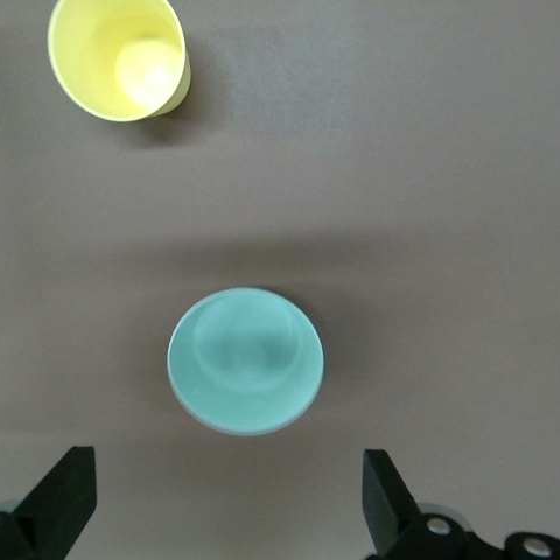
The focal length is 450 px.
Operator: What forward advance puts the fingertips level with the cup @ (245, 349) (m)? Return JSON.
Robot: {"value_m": 0.224}
